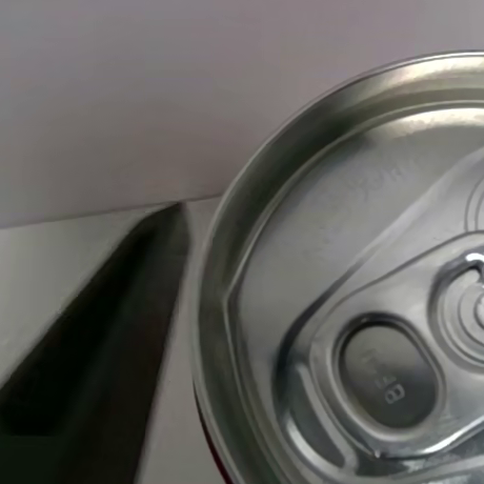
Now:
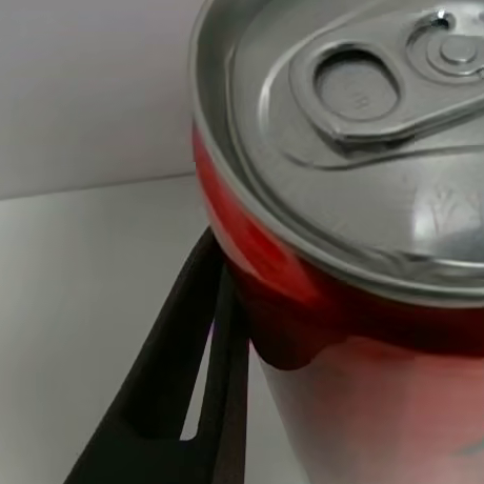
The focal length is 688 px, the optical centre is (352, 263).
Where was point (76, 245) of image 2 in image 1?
[7, 288]
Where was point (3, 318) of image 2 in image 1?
out of view
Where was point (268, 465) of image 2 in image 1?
out of view
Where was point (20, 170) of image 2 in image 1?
out of view
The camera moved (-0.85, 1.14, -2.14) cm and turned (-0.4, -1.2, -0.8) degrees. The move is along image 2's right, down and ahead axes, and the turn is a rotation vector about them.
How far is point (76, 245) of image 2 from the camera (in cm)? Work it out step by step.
Same point in image 1: (7, 288)
Lens distortion: small
Without the rotation = (7, 288) rotated by (0.4, 1.2, 0.8) degrees = (25, 278)
Shift in x = 25 - 76 = -51 px
Pixels from centre = 25 - 352 = -327 px
Depth = (focal length * move right - pixels from centre * move ahead) / shift = (688 * (-0.85) - (-327) * (-2.14)) / (-51) = (-584.8 - 699.78) / (-51) = -1284.58 / (-51) = 25.2 cm
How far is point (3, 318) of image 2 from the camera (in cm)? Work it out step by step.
Same point in image 1: out of view, so can't triangulate
Depth ~ 23.6 cm
